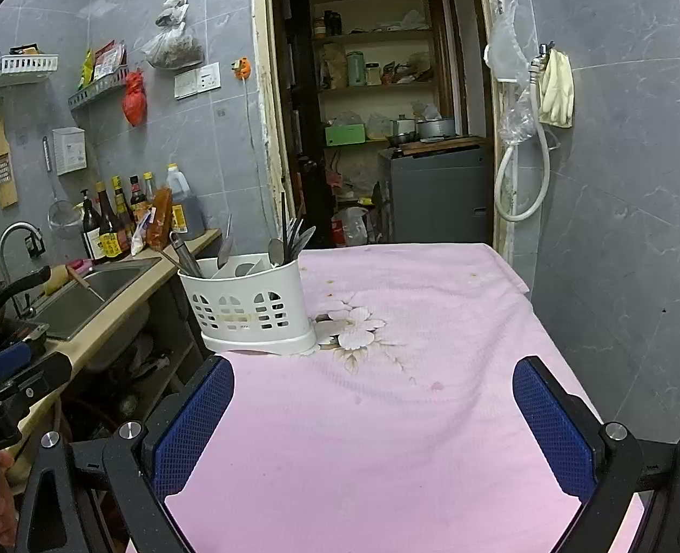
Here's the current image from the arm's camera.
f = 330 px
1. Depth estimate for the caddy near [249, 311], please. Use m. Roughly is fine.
Estimated at 0.42 m.
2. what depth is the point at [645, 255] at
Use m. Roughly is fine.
That's 0.43 m.
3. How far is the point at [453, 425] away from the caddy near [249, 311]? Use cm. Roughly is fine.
Roughly 28 cm in a straight line.
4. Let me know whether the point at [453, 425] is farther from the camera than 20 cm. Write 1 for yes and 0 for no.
1
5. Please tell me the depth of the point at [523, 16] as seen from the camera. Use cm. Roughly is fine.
The point at [523, 16] sits about 64 cm away.
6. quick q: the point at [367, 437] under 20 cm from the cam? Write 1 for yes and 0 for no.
0
